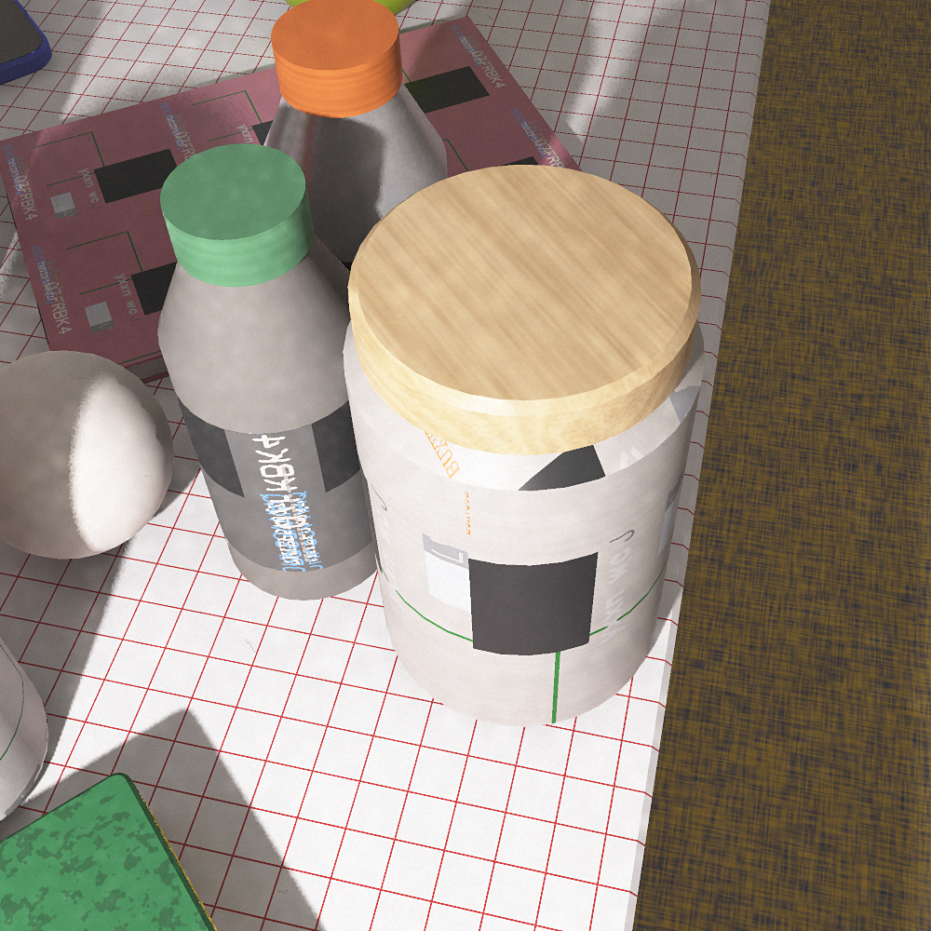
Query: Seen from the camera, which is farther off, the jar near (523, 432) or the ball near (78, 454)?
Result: the ball
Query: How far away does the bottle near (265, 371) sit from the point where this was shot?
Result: 26.4 cm
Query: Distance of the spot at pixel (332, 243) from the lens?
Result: 30.5 cm
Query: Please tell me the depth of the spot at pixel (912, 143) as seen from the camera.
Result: 152.3 cm
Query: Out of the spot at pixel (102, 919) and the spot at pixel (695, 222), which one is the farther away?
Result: the spot at pixel (695, 222)
